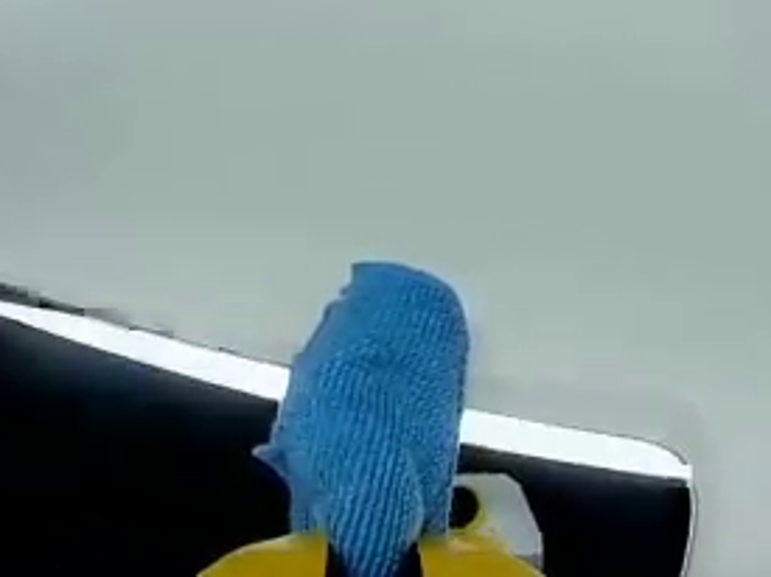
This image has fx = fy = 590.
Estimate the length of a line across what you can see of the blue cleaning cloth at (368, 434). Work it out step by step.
Real size ≈ 3.5 cm
Edge pixels: (284, 399), (453, 469)
Apparent size = √((453 − 284)² + (469 − 399)²) = 183 px
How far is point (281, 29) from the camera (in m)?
0.200
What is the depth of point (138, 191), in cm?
18.1
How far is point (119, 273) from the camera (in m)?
0.170
